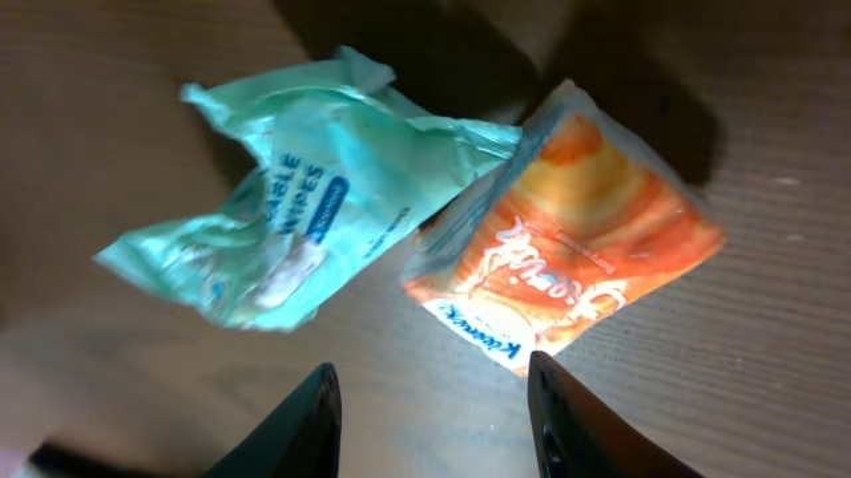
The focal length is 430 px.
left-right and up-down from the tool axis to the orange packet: Right 0.037m, then up 0.031m.
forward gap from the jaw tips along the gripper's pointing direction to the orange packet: 0.022m.
